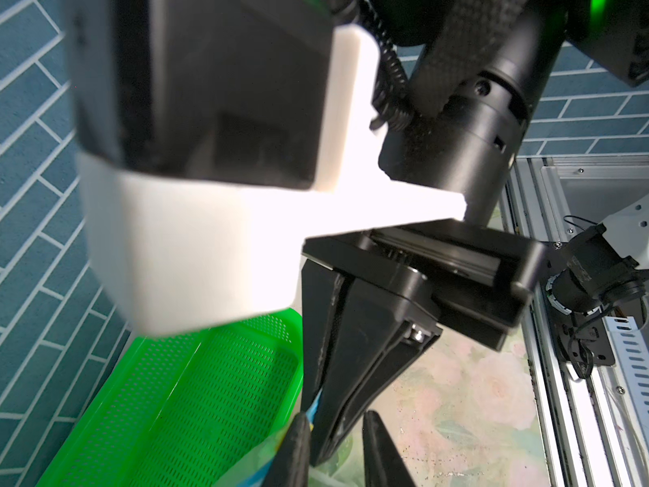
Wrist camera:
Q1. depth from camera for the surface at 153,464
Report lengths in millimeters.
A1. About 395 mm

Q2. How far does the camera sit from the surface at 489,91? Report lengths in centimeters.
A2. About 10 cm

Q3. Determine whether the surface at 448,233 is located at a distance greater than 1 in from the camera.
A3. Yes

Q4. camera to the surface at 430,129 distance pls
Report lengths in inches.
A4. About 4 in

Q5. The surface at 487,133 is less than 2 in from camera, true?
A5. No

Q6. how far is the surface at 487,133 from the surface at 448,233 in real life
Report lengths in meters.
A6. About 0.04 m

